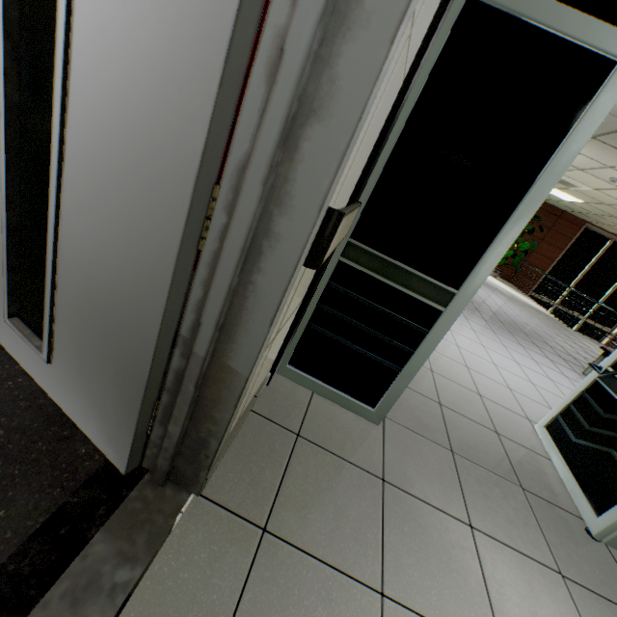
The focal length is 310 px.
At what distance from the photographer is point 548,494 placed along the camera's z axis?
2.07 m

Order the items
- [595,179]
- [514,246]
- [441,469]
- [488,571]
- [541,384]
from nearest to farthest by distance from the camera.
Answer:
1. [488,571]
2. [441,469]
3. [541,384]
4. [595,179]
5. [514,246]

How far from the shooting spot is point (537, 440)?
2637 mm

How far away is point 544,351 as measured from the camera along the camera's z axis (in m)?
5.41

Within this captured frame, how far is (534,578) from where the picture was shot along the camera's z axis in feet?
4.86

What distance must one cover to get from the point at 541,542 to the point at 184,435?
2.00 m

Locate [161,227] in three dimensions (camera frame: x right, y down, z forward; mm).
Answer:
(-362, -201, 760)

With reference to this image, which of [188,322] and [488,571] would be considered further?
[488,571]

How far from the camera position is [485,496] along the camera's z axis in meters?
1.82

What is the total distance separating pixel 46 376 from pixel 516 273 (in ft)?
52.1

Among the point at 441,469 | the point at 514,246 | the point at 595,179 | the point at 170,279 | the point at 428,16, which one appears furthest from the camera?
the point at 514,246

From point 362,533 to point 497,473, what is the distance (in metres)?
1.25

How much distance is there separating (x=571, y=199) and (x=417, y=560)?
12505 mm

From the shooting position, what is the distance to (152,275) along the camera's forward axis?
81cm

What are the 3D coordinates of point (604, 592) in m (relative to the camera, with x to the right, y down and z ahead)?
(1.52, 1.46, 1.58)

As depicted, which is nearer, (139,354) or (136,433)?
(139,354)

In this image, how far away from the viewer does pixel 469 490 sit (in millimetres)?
1804

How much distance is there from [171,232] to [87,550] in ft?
3.27

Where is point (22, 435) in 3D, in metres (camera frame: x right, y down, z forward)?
(-1.04, 0.46, 1.12)

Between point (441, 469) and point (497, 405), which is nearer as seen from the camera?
point (441, 469)

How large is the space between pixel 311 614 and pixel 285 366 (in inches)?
45.2

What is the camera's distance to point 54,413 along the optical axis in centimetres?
123

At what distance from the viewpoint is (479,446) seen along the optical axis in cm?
221
